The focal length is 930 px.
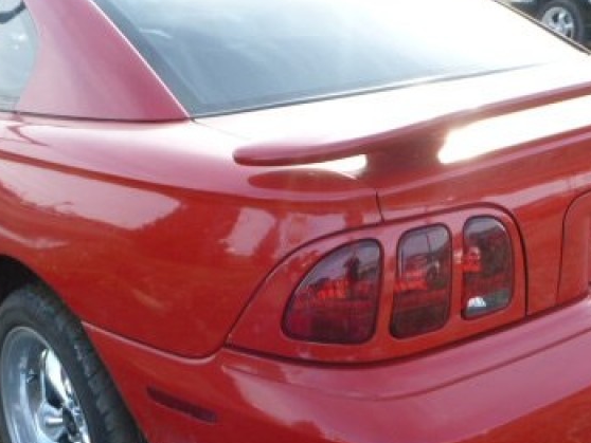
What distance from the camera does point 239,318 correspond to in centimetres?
176

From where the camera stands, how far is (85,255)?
6.69 feet

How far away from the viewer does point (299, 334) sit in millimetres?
1725

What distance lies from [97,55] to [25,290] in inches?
24.3

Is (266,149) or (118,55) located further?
(118,55)

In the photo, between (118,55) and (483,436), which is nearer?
(483,436)

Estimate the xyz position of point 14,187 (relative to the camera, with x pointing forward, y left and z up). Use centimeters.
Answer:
(226, 69, 8)

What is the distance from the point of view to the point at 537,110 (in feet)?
6.77

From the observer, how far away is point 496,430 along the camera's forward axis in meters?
1.69

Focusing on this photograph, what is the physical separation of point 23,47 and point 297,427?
1392 mm

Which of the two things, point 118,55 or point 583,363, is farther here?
point 118,55

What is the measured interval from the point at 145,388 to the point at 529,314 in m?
0.81

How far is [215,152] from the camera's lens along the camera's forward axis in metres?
1.89

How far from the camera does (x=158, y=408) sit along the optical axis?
1936mm

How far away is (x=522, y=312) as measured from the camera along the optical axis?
1.84 meters

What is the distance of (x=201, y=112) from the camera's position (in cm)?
213

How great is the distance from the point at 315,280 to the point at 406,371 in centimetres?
24

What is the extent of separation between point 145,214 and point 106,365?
0.39 m

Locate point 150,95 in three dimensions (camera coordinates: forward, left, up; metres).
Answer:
(2.14, 0.33, 0.29)

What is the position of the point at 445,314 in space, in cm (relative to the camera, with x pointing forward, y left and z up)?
(175, -28, -18)

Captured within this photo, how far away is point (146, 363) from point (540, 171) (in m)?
0.89
